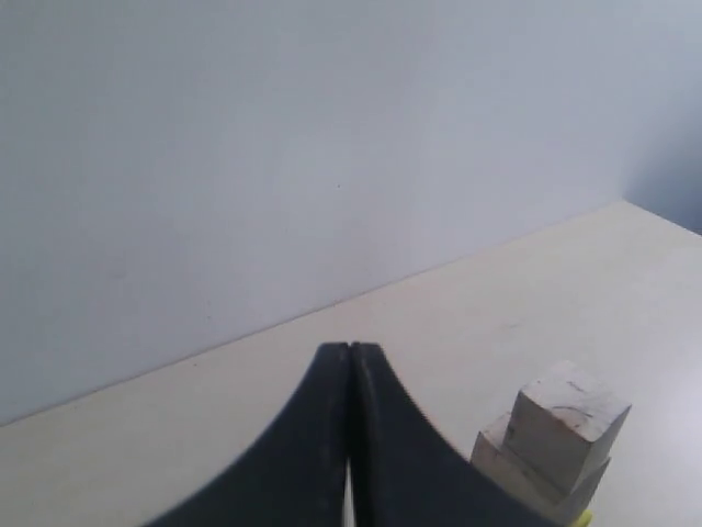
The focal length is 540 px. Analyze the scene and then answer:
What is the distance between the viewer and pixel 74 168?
42.8 centimetres

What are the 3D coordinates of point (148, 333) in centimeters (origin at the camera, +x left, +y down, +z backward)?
(20.2, 9.5, -54.8)

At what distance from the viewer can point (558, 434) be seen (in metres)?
0.257

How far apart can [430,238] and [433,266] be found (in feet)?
0.173

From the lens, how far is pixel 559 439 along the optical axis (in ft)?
0.847

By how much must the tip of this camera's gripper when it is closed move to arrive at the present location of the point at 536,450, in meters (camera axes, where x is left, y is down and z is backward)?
(-0.092, 0.073, -0.152)

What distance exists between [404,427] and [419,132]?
56.9cm

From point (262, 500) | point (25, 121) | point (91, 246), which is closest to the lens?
point (262, 500)

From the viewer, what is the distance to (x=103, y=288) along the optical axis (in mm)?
495

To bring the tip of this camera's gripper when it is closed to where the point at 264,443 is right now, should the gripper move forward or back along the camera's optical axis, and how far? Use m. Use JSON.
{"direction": "back", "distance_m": 0.042}

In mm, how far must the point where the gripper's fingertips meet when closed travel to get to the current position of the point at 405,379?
482

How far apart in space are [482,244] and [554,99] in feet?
0.734

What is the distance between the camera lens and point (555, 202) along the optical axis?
86.7 cm

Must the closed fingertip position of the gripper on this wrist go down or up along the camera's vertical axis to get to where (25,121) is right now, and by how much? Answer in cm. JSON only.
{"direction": "up", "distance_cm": 11.7}

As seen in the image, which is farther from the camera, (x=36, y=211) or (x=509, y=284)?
(x=509, y=284)

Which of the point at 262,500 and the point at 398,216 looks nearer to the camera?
the point at 262,500

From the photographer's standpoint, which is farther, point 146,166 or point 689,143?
point 689,143

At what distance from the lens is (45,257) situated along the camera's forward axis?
1.477ft

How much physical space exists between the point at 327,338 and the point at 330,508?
22.87 inches

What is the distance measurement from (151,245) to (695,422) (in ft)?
1.870

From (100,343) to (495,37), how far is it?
530 millimetres

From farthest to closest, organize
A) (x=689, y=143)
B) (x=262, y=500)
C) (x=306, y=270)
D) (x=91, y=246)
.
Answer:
(x=689, y=143) → (x=306, y=270) → (x=91, y=246) → (x=262, y=500)

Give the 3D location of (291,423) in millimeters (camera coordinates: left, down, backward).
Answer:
(9, 28, -83)

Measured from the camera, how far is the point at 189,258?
0.531 m

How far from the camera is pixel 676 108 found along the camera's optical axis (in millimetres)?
939

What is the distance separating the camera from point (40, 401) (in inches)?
20.28

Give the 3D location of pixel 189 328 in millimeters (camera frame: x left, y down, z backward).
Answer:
(169, 95, -574)
